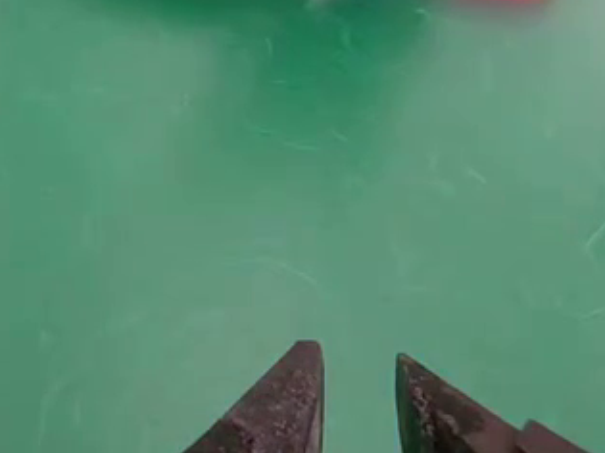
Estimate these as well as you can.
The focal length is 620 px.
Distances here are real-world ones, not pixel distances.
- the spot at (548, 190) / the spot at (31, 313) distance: 22.8 centimeters
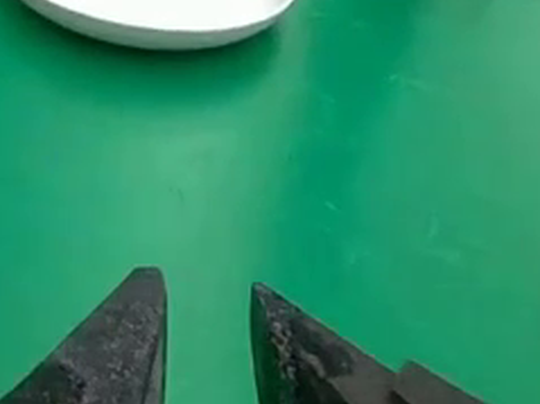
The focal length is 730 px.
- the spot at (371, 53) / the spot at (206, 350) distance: 24.8 centimeters
